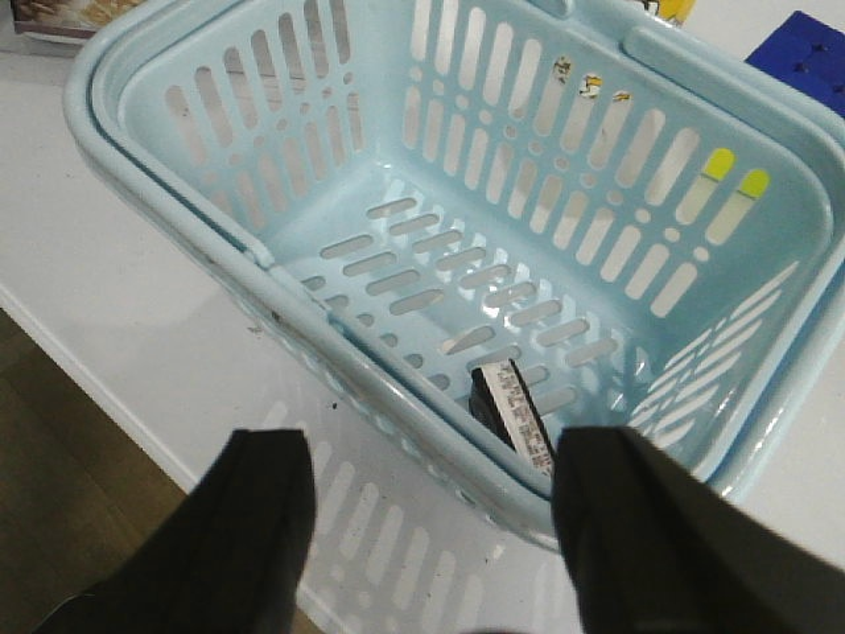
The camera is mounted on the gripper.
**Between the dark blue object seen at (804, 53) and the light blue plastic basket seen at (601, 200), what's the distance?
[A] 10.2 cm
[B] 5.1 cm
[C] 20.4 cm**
C

